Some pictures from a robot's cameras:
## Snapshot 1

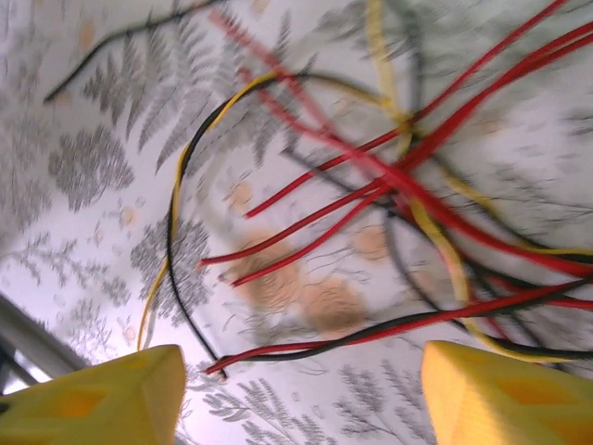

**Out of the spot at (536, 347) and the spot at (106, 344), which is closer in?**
spot at (536, 347)

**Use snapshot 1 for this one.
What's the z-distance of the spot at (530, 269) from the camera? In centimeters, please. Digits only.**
14.6

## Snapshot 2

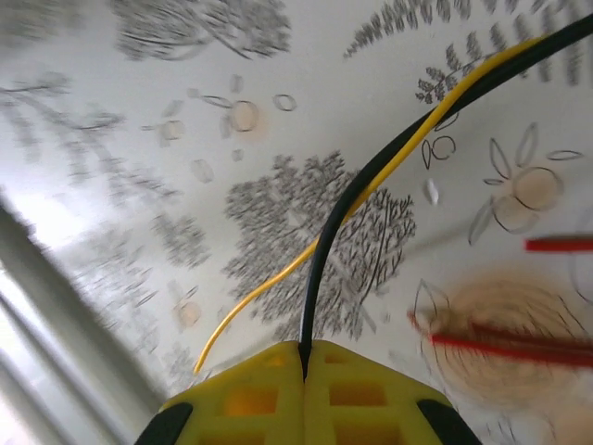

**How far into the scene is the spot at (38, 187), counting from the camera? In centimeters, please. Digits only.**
14.2

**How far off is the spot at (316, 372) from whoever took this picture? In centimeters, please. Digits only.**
7.4

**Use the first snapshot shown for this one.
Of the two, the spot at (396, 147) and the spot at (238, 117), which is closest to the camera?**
spot at (396, 147)

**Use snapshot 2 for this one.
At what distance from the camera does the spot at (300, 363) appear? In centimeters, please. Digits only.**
7.8

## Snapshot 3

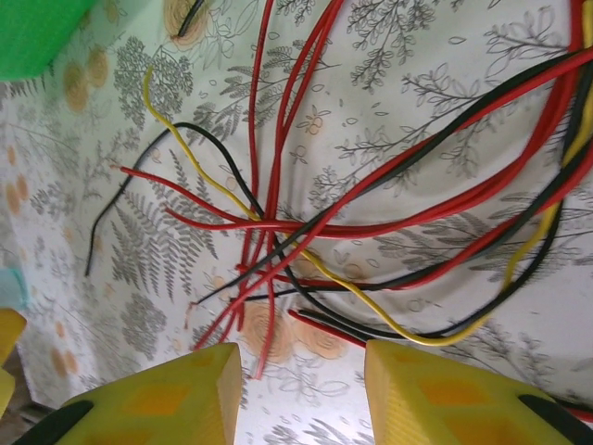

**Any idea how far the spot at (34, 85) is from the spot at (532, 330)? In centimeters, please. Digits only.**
42.5

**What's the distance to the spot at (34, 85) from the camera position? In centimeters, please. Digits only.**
33.4

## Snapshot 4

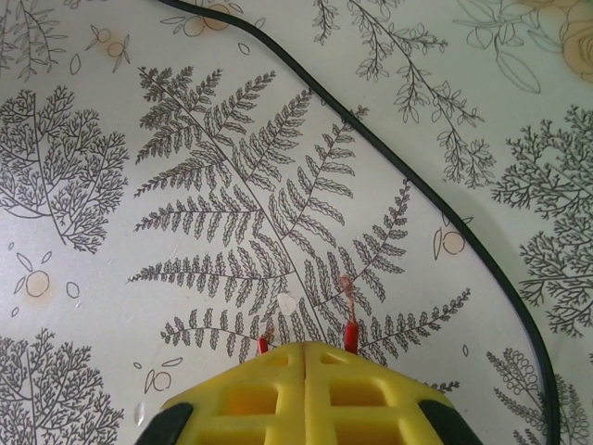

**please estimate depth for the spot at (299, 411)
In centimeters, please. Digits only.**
6.1

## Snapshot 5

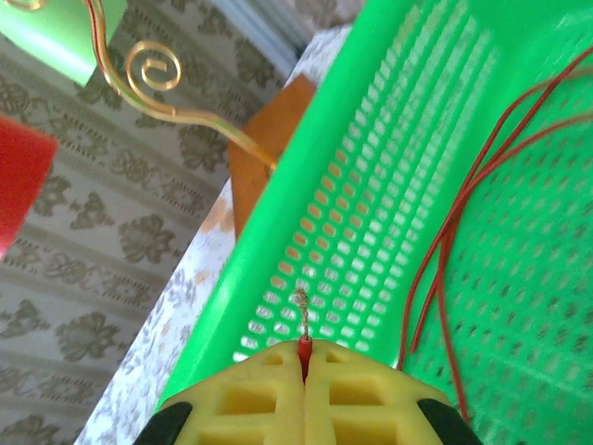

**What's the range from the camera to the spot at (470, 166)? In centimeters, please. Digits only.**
20.5

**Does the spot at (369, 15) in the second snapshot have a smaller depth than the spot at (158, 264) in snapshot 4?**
Yes.

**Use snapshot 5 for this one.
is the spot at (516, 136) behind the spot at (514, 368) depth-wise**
Yes.

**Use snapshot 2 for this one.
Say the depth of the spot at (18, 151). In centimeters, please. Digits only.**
14.1

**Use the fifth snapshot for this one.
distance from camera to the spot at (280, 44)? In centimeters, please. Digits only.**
47.9

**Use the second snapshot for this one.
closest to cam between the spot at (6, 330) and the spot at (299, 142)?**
spot at (299, 142)

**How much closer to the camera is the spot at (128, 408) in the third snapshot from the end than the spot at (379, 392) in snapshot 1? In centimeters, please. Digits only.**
10.3

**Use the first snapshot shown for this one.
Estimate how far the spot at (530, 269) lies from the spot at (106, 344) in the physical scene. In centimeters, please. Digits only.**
23.9

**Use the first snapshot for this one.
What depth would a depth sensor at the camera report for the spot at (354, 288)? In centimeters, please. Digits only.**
17.1

